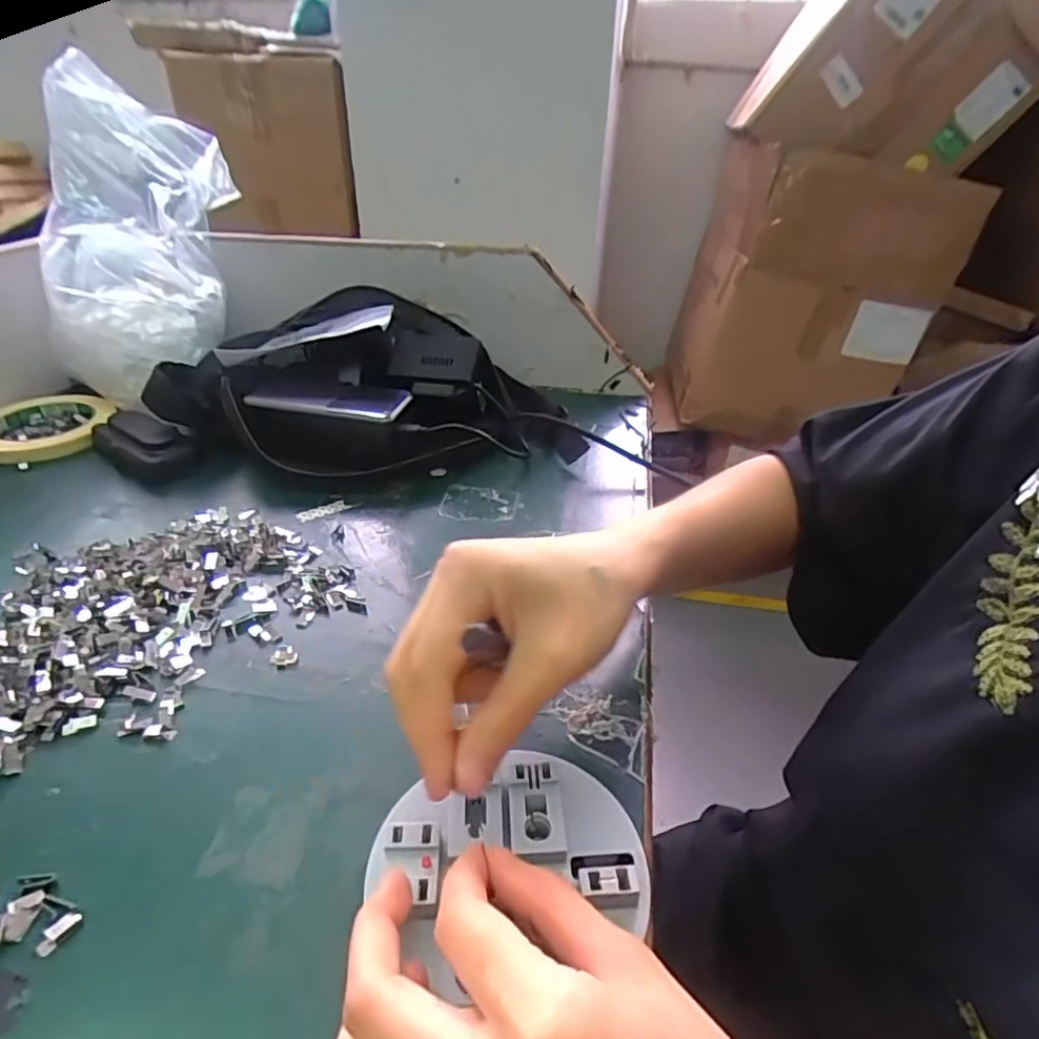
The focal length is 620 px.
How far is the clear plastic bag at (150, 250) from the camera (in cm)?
54.6
